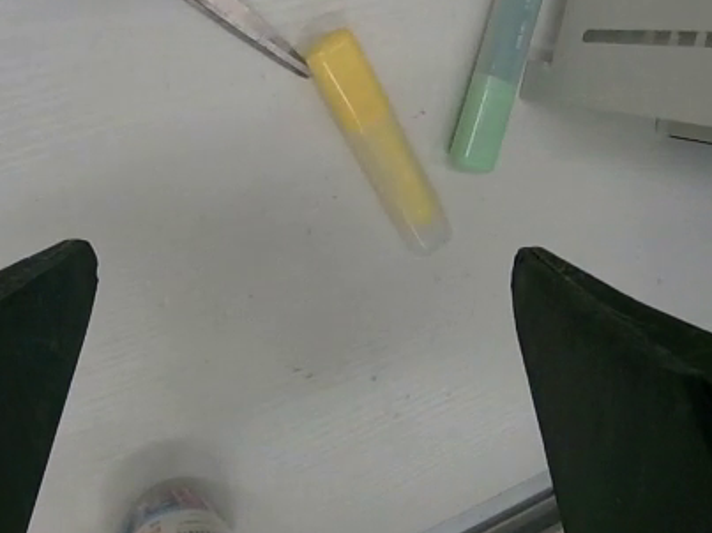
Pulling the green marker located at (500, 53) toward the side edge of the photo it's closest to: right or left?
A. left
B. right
B. right
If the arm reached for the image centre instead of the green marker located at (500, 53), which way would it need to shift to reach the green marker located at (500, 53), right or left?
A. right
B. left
A. right
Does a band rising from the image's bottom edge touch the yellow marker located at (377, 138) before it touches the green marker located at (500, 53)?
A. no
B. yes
B. yes
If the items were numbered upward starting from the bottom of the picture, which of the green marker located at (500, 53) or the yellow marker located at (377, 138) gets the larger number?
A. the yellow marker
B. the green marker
B. the green marker
